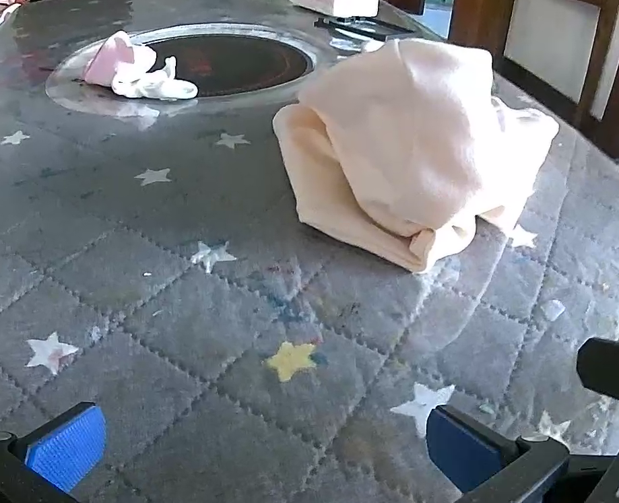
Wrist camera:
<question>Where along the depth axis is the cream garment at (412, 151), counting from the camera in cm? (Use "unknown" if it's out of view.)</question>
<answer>Maybe 21.2 centimeters.</answer>
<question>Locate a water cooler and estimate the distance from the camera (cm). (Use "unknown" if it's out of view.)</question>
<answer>unknown</answer>
